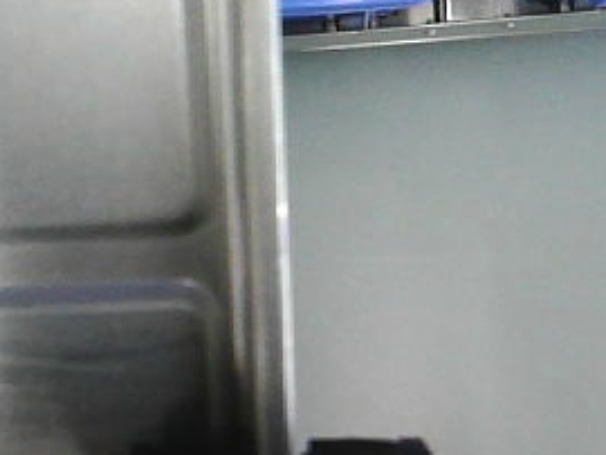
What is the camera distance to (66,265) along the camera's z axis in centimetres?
12.1

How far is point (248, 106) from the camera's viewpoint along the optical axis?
11.5 centimetres

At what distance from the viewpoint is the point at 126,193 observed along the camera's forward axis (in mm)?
120

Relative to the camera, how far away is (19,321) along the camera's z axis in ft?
0.40

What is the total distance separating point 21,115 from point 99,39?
0.039 ft

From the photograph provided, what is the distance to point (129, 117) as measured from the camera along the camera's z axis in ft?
0.39

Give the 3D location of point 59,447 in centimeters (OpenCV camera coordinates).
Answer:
(-2.8, 2.5, 12.6)

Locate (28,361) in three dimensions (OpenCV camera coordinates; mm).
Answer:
(-31, 15, 124)

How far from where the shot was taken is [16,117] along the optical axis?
0.388ft

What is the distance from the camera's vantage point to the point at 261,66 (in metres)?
0.11

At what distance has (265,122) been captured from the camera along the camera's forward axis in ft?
0.38

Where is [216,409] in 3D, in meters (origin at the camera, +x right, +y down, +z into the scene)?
(-0.010, 0.020, 0.125)

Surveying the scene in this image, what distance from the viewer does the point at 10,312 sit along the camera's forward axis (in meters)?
0.12
